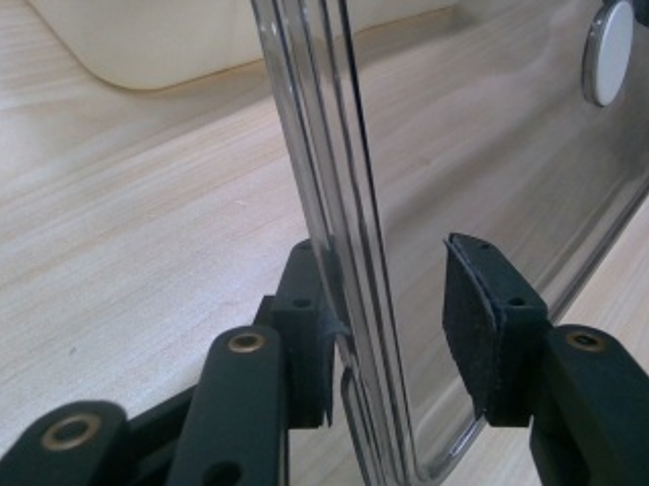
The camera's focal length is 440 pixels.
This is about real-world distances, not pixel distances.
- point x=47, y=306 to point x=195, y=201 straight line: 6.4 cm
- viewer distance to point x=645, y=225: 25.6 cm
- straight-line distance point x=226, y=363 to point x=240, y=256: 11.1 cm
